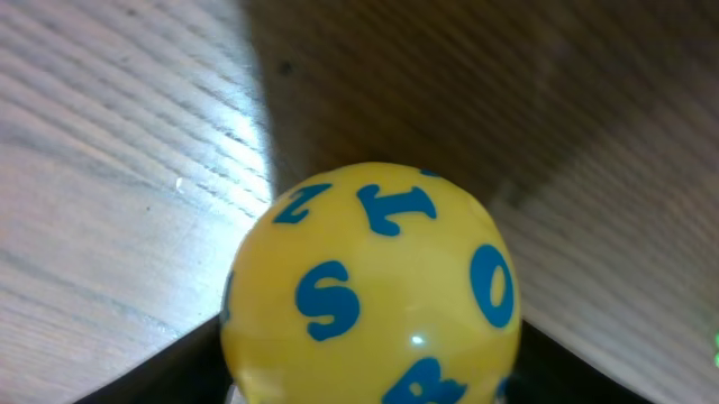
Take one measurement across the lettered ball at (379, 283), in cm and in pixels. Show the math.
Real size ≈ 6.0 cm
Endpoints: (227, 283), (517, 283)
Size in the image = 517 - 227 = 290 px
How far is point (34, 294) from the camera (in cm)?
14.0
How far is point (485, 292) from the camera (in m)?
0.068
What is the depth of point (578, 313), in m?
0.137
